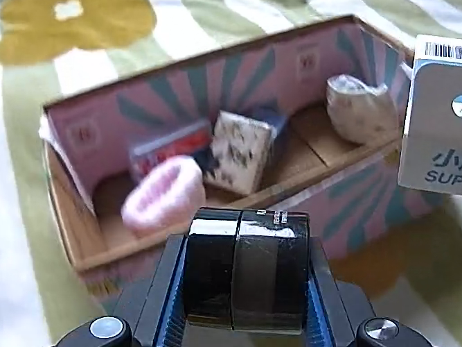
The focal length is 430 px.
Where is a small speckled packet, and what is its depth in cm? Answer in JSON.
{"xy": [240, 149], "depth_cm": 36.9}
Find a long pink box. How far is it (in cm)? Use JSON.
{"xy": [319, 69], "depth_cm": 43.7}
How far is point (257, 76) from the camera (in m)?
0.40
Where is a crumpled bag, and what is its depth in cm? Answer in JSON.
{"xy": [358, 107], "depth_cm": 38.8}
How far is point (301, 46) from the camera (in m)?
0.41
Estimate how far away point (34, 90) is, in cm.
44.5
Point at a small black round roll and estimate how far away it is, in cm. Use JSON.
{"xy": [247, 271], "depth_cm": 10.4}
